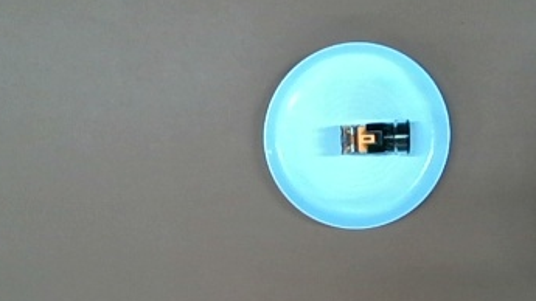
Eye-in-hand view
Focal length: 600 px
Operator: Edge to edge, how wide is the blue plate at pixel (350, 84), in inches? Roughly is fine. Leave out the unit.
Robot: 7
